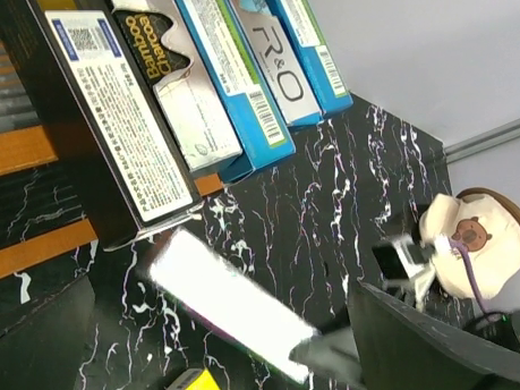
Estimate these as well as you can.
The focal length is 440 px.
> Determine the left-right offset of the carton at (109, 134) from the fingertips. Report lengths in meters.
Roughly 0.061 m to the left.
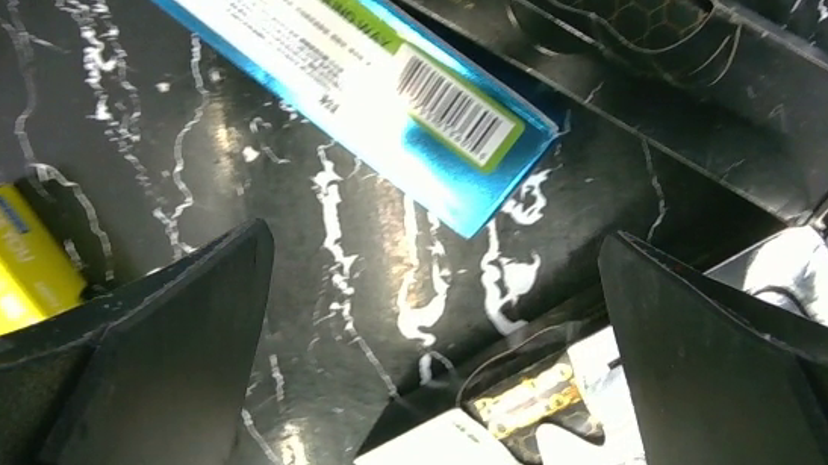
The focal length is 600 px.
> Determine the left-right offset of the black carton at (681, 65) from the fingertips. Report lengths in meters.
Roughly 0.067 m to the right.
